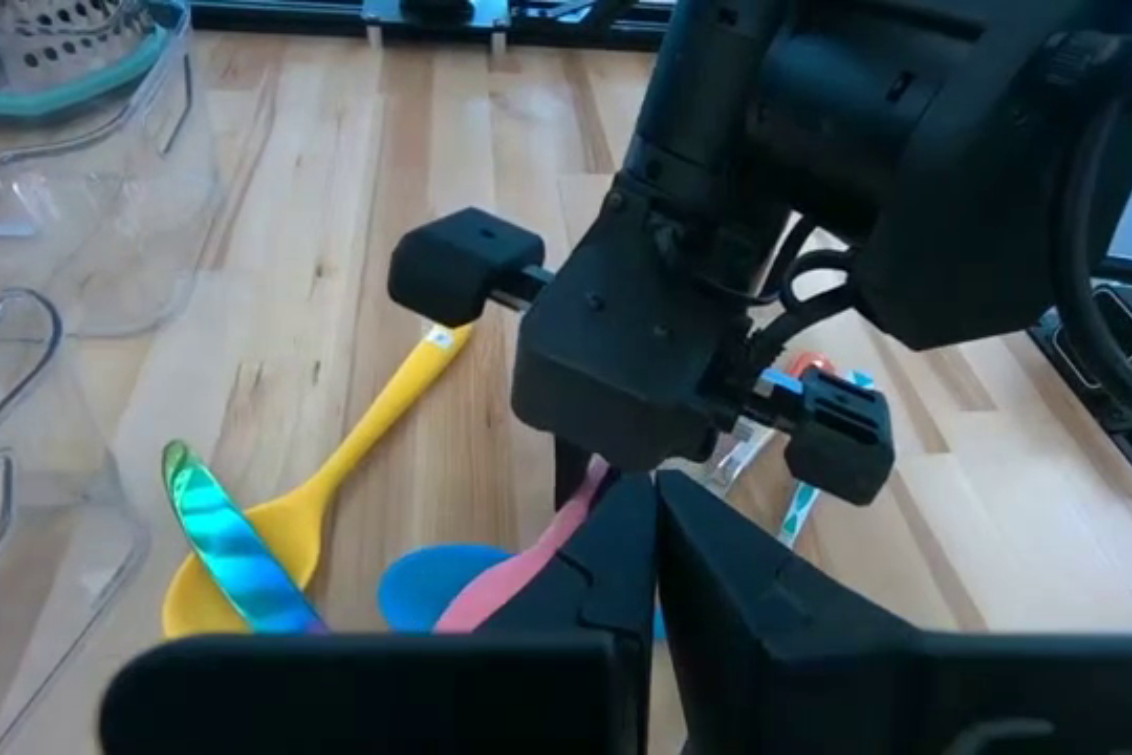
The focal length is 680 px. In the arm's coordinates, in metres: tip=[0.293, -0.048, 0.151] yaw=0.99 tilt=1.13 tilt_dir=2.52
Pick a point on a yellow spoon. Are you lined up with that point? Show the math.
Yellow spoon: pixel (361, 449)
Going straight down, the gripper lands: below the picture
Offset right in the picture: about -0.099 m
Offset up in the picture: about 0.124 m
Picture right, in the arm's axes = (cos(yaw), sin(yaw)) = (cos(0.99), sin(0.99)) = (0.549, 0.836)
Picture up, in the arm's axes = (-sin(yaw), cos(yaw)) = (-0.836, 0.549)
Move = offset right * picture right + offset up * picture up = -0.099 * (0.549, 0.836) + 0.124 * (-0.836, 0.549) = (-0.158, -0.015) m
Goal = tip + move = (0.293, -0.048) + (-0.158, -0.015) = (0.135, -0.063) m
Distance to move = sqrt((-0.158)^2 + (-0.015)^2) = 0.159 m
Lined up (within 0.02 m)? 0.159 >= 0.02, so no
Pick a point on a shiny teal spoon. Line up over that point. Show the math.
Shiny teal spoon: pixel (235, 554)
Going straight down, the gripper lands: below the picture
Offset right in the picture: about -0.130 m
Offset up in the picture: about 0.064 m
Picture right, in the arm's axes = (cos(yaw), sin(yaw)) = (cos(0.99), sin(0.99)) = (0.549, 0.836)
Picture up, in the arm's axes = (-sin(yaw), cos(yaw)) = (-0.836, 0.549)
Move = offset right * picture right + offset up * picture up = -0.130 * (0.549, 0.836) + 0.064 * (-0.836, 0.549) = (-0.125, -0.074) m
Goal = tip + move = (0.293, -0.048) + (-0.125, -0.074) = (0.168, -0.122) m
Distance to move = sqrt((-0.125)^2 + (-0.074)^2) = 0.145 m
Lined up to begin with (within 0.02 m)? 0.145 >= 0.02, so no
